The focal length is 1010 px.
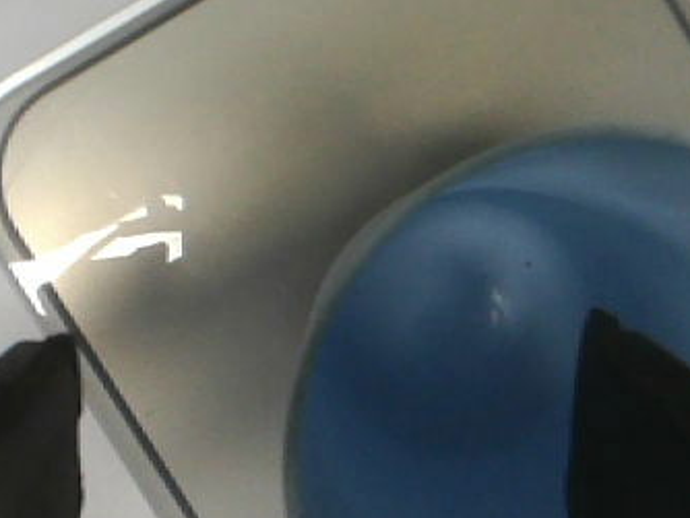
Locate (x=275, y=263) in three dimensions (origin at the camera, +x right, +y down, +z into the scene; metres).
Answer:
(-0.013, 0.001, 0.194)

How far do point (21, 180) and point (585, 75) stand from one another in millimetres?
109

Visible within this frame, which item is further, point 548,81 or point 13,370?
point 548,81

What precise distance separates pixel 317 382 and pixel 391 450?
1.9 cm

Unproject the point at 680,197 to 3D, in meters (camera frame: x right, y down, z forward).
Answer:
(0.052, -0.010, 0.160)

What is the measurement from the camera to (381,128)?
0.629ft

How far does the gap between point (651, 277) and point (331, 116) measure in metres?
0.064

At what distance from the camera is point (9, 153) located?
0.187 meters

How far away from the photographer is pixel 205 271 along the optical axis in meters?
0.193

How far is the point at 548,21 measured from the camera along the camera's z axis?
0.193m

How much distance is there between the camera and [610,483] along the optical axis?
0.113 metres

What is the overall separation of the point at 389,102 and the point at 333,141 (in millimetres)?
13

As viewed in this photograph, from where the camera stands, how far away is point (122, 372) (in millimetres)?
194

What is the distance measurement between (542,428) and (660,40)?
0.261 ft

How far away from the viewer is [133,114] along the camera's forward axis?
188 mm

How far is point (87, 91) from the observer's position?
0.612ft

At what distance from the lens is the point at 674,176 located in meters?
0.159

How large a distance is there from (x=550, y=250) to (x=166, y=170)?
0.075m

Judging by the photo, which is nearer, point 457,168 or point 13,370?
point 13,370

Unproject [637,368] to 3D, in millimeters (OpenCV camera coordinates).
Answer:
(30, 11, 108)

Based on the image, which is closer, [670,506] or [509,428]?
[670,506]
